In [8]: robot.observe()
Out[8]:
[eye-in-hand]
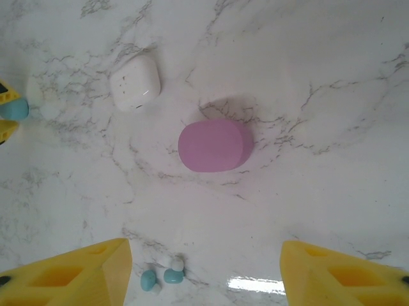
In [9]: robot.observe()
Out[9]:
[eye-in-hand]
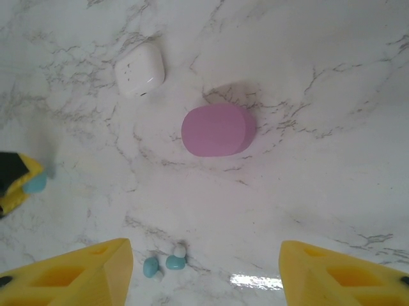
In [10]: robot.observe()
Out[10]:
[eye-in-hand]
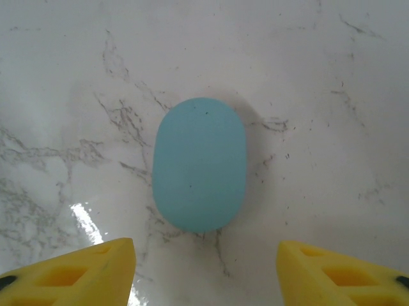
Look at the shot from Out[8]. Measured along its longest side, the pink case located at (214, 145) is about 61 mm.
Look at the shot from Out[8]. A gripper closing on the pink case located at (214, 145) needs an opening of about 39 mm.
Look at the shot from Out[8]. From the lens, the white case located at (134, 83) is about 237 mm away.
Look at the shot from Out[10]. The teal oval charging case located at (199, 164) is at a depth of 110 mm.
